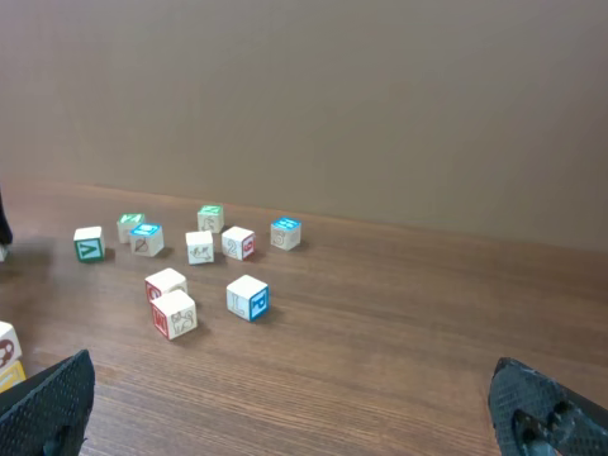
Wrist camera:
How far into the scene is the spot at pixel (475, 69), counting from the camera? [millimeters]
roughly 518 mm
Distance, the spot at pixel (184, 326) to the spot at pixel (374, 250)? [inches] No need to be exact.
roughly 11 in
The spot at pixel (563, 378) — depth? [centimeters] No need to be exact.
roughly 35 cm
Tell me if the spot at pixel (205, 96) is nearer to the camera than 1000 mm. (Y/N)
Y
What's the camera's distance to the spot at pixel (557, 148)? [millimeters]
roughly 534 mm
